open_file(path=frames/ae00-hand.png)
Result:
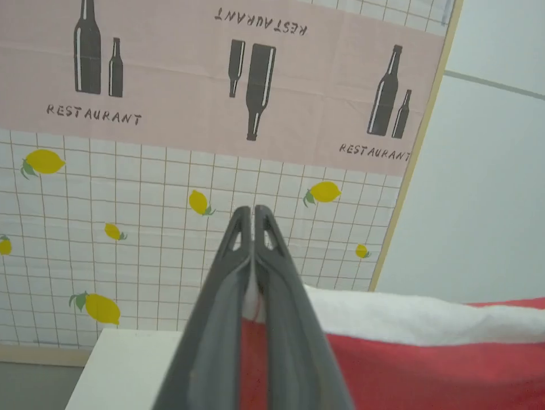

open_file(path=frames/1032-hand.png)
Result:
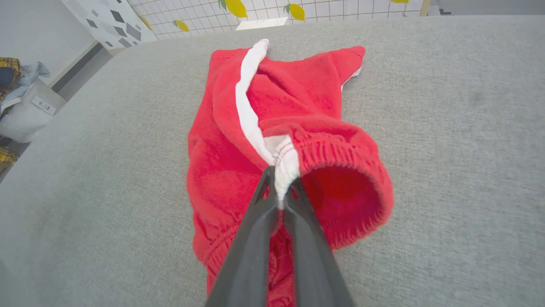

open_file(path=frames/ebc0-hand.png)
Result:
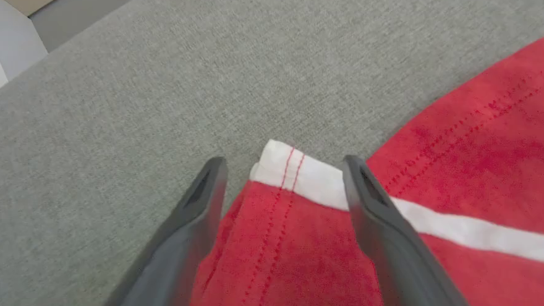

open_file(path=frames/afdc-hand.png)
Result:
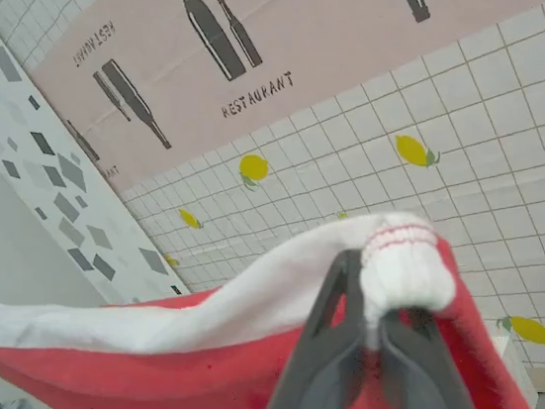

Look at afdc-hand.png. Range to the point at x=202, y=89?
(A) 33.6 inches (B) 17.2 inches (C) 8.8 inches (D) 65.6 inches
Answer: A
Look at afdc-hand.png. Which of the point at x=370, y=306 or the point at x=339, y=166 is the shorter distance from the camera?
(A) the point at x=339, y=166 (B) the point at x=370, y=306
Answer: B
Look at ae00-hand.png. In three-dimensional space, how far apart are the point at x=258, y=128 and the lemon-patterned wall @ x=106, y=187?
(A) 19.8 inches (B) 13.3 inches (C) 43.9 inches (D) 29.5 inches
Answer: B
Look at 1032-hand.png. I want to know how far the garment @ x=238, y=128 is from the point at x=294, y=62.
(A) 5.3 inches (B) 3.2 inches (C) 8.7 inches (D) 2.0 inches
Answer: A
